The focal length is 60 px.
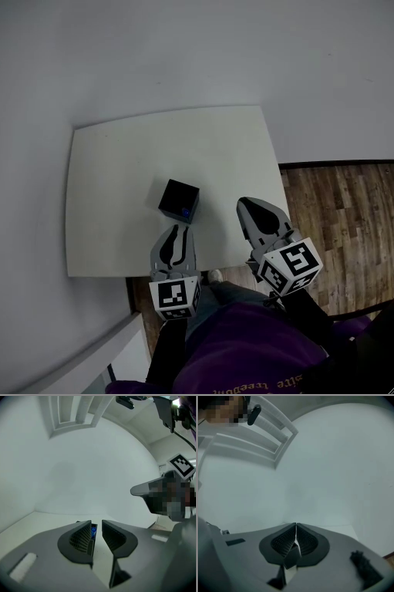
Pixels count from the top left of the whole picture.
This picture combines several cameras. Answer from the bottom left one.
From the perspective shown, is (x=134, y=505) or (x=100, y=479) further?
(x=134, y=505)

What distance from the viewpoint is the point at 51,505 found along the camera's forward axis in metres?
0.457

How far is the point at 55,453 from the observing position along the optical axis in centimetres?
44.2

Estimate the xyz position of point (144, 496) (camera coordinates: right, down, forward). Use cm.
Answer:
(12.6, 0.8, 13.1)

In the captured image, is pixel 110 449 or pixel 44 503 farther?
pixel 110 449

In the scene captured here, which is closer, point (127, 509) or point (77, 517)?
point (77, 517)

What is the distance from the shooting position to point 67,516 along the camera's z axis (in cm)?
46.9

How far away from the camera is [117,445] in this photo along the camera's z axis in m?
0.717

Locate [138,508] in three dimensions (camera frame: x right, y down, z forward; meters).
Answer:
(0.751, 0.267, 0.918)

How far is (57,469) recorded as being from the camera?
0.465 m

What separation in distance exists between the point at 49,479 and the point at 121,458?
36.73 inches

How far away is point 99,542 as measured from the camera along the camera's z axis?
0.243m

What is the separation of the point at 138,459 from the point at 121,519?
3.852 feet

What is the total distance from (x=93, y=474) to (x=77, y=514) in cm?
45.6

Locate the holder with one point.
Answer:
(91, 538)

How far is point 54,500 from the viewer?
46.9 cm

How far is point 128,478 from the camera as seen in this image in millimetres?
790

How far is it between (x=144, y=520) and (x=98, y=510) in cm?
119.7
